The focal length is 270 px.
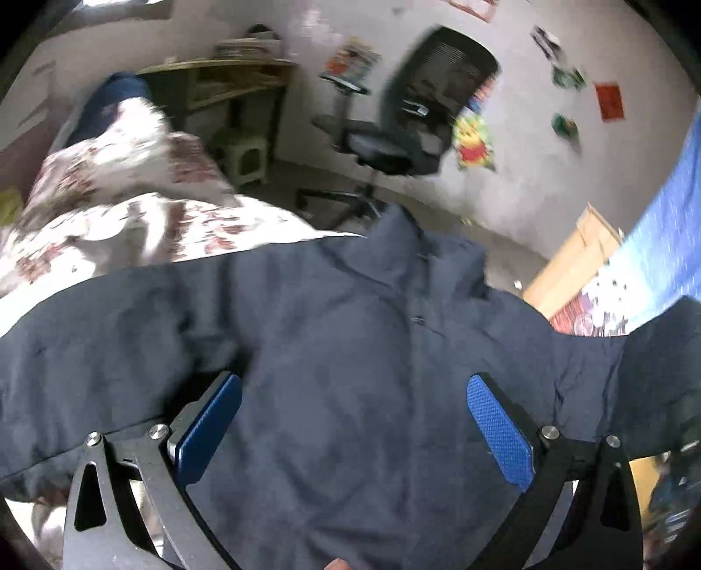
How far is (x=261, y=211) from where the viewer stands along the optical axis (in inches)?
16.23

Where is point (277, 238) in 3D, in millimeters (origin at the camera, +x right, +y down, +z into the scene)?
(-111, -85, 385)

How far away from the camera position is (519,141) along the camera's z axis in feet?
4.38

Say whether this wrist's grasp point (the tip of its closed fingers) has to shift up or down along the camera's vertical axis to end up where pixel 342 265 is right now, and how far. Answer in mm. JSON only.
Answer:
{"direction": "up", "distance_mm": 69}

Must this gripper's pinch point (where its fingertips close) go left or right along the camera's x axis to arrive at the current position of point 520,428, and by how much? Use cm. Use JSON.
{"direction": "right", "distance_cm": 5.3}

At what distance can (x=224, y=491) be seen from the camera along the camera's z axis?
0.15 m

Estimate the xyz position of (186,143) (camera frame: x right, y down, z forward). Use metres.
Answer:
(-0.331, -0.304, 0.397)

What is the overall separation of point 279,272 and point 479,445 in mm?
288

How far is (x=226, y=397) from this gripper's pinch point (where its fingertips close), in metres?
0.06

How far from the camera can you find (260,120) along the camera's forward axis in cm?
137.2

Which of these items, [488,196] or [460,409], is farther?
[488,196]

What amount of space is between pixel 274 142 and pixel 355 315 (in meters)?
1.69

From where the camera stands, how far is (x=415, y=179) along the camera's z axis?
1670 mm

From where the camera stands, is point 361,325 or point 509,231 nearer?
point 361,325

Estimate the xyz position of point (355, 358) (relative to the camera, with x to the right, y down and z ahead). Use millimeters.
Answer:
(3, 58, 243)

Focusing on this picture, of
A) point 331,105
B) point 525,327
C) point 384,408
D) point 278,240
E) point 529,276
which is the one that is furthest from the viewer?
point 529,276

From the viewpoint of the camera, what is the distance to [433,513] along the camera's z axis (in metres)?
0.18

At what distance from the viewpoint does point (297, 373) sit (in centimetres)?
22.7

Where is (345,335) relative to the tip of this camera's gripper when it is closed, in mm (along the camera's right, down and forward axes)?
(-6, 3, 121)

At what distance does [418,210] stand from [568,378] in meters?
1.56

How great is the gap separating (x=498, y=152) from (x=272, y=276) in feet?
6.02

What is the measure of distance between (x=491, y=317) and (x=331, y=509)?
30.1cm

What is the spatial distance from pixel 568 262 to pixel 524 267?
0.60 meters

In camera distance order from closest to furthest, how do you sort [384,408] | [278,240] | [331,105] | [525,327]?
[384,408], [525,327], [278,240], [331,105]

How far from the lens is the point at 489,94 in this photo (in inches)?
45.58

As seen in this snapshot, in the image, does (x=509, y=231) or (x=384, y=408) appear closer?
(x=384, y=408)

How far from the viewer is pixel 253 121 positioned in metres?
1.37
